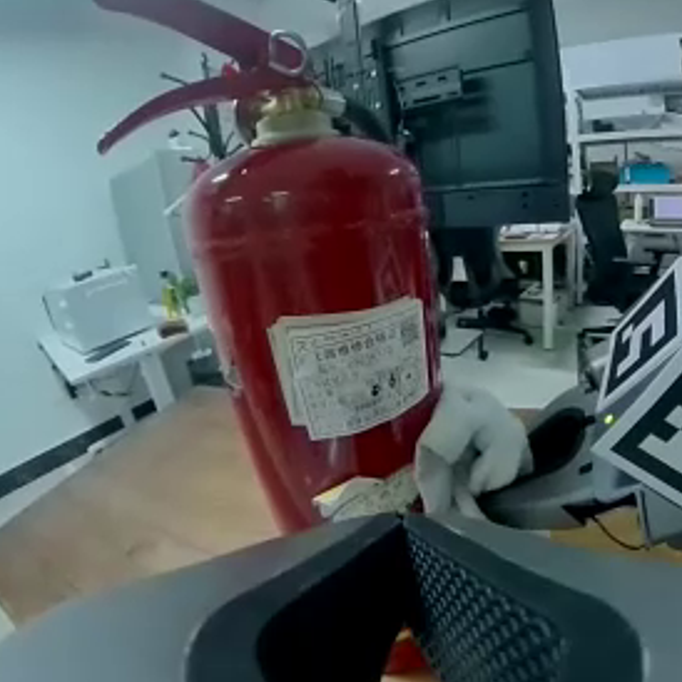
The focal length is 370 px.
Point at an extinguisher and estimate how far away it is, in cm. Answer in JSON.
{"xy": [314, 342], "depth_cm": 15.6}
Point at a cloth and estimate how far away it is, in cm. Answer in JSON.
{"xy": [474, 441], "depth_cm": 22.3}
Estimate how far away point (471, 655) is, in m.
0.070
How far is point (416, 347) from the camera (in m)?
0.184
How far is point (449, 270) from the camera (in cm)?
243.8
